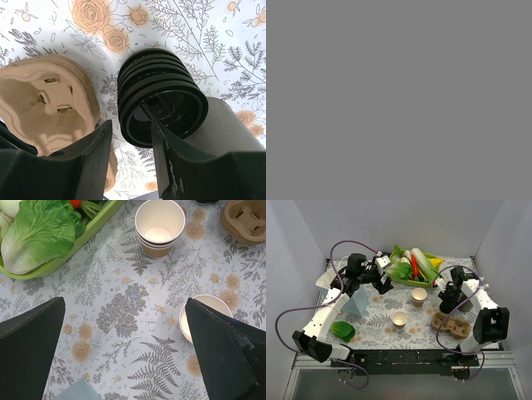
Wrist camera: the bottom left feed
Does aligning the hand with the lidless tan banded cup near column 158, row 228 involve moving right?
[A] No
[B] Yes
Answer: B
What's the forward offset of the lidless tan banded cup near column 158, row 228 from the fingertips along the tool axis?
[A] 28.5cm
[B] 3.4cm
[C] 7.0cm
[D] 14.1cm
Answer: A
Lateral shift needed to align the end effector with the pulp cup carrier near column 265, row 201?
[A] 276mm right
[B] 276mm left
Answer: A
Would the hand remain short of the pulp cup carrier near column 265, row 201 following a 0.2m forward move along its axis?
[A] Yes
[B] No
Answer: A
